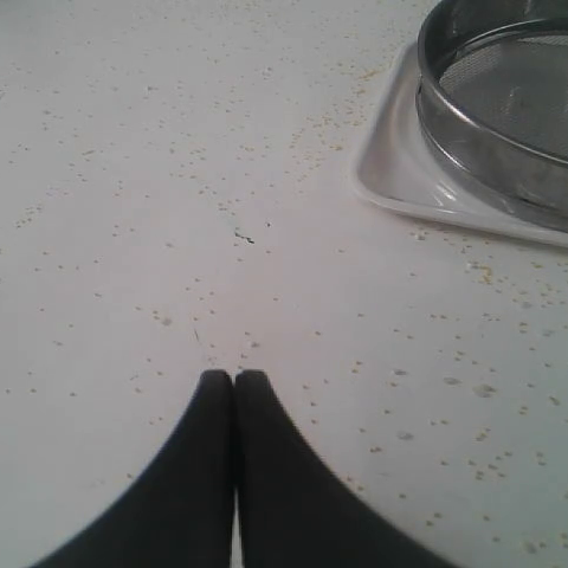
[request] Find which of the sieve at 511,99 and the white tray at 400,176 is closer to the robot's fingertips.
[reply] That would be the white tray.
